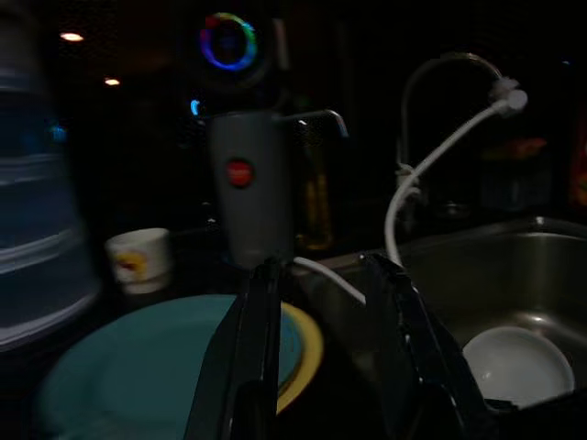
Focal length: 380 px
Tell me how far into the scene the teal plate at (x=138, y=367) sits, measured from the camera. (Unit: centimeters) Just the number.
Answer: 32.6
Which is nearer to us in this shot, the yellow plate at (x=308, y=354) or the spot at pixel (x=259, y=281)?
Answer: spot at pixel (x=259, y=281)
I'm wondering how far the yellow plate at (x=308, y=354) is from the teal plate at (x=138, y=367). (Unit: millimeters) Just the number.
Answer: 151
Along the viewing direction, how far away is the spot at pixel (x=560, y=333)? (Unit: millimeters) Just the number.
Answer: 622
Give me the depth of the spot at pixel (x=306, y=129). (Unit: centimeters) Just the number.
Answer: 56.8
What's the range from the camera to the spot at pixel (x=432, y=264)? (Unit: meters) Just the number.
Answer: 0.636
